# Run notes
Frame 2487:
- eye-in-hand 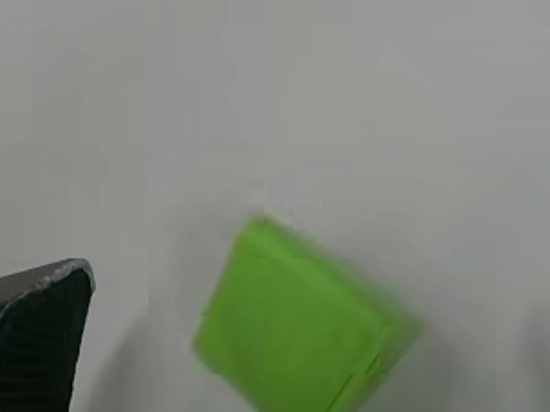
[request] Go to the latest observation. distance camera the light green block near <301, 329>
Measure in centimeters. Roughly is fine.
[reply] 11
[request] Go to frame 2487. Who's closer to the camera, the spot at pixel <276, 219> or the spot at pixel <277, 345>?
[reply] spot at pixel <277, 345>
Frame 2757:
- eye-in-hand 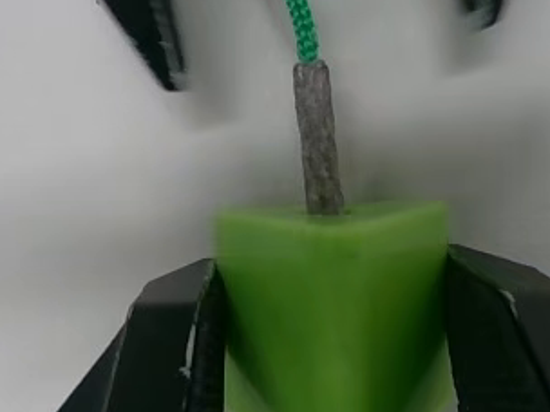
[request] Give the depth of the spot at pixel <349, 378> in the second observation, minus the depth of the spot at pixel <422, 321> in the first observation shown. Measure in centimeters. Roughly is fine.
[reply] -5
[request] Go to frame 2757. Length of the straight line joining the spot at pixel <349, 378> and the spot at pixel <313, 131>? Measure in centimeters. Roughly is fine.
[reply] 3
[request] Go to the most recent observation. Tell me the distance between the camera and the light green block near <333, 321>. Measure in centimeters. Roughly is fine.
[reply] 8
